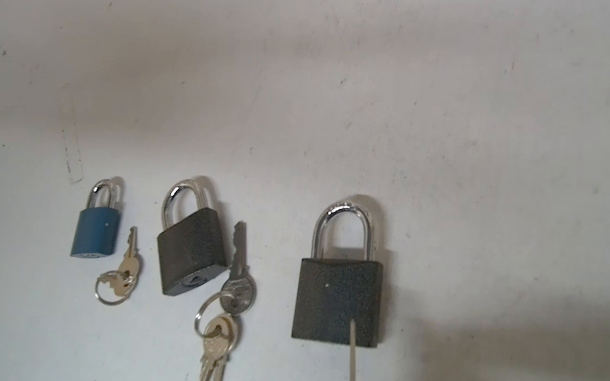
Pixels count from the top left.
Input: Depth estimate for the white tabletop located at column 554, row 125, please.
Output: approx. 0.121m
Input: How far is the spot at pixel column 383, row 30 from where the picture was taken?
Output: approx. 0.172m
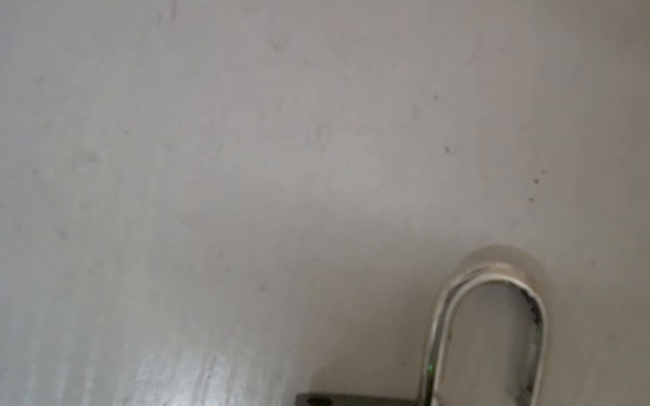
Input: Depth estimate for the spot at pixel column 135, row 78, please.
Output: approx. 0.094m
Input: How far is the spot at pixel column 26, row 180 from where the picture was taken?
Output: approx. 0.095m
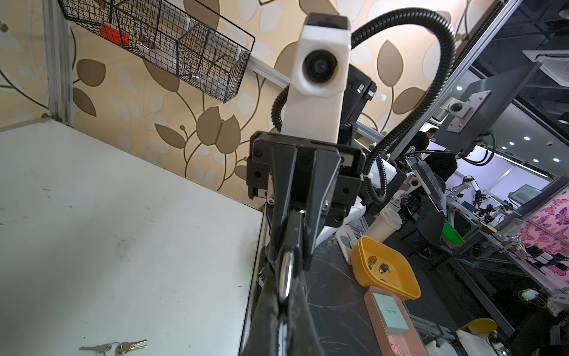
Input: Depth estimate for the dark lock located at column 295, row 227, please.
Output: approx. 0.109m
Input: How far is the thin silver key located at column 287, row 271 from where the picture was taken?
Output: approx. 0.087m
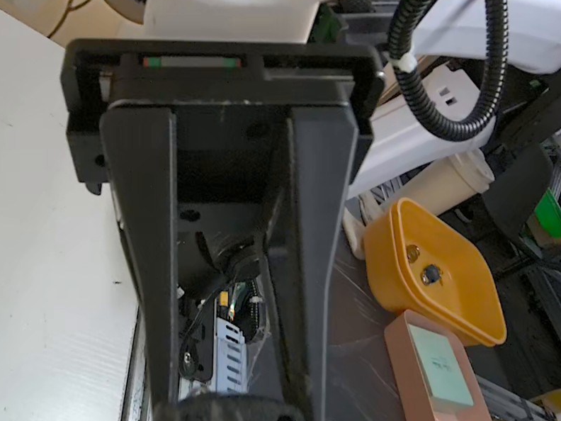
Input: Depth estimate for the spot at pixel column 207, row 83, please.
Output: approx. 0.134m
Input: How far is the spot at pixel column 226, row 154 from where the picture was taken?
Output: approx. 0.152m
